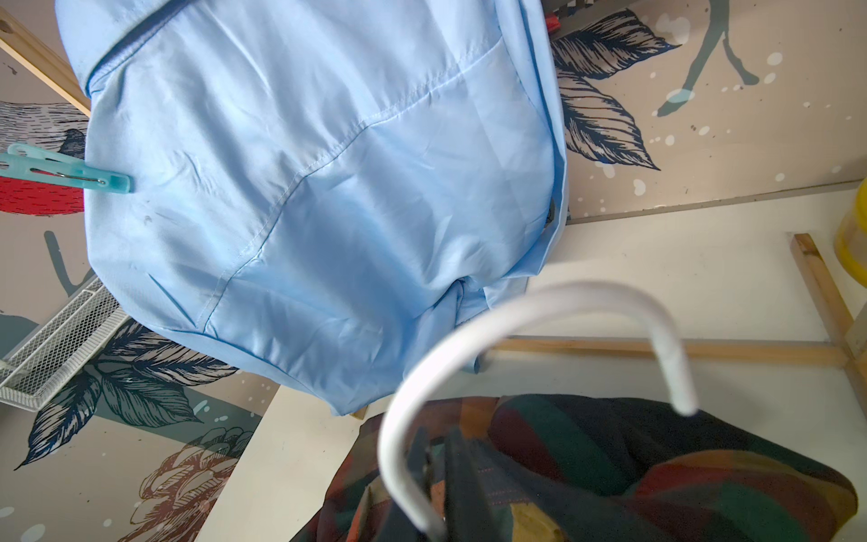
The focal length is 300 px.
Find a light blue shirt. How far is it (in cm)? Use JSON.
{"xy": [338, 145], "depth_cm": 24.8}
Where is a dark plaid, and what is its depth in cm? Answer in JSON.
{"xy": [594, 469], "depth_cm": 7.9}
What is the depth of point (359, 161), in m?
0.26
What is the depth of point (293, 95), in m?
0.22
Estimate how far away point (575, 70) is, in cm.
42.9
